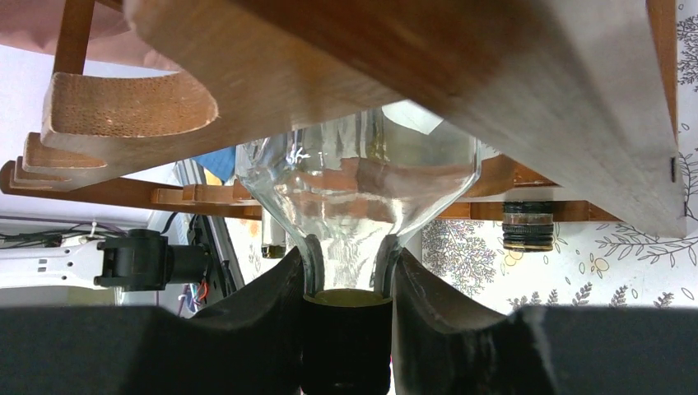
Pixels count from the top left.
**what is distance of pixel (351, 152) to the camera
Round it. Say it as you would aloud.**
nine centimetres

**Find the depth of pixel (495, 330). Round it. Say it as you would aloud.**
four centimetres

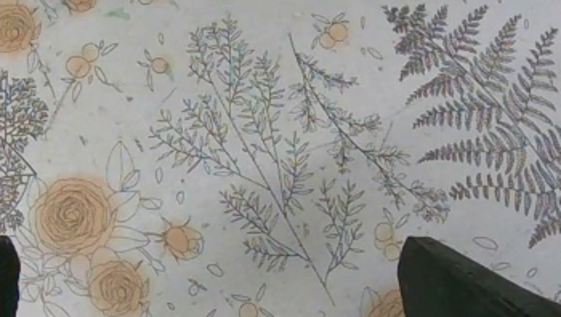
**what is distance of pixel (87, 298) to the camera
Round it. Say it as you would aloud.**
thirty-three centimetres

**Find the depth of pixel (306, 58). Round it. Say it as you would aloud.**
thirty-six centimetres

